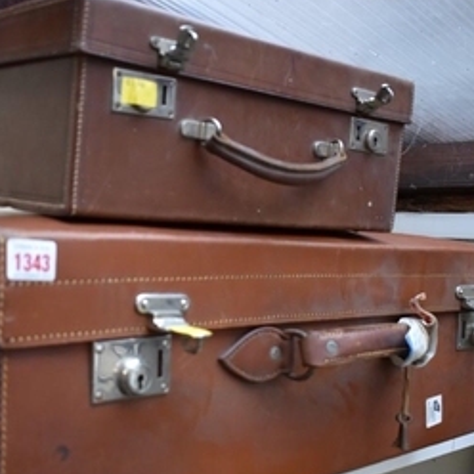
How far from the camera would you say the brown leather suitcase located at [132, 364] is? around 71.5 centimetres
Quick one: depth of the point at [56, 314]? around 68.0 centimetres
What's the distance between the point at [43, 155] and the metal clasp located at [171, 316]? around 16.2 centimetres
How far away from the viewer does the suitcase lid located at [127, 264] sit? around 71.5 centimetres
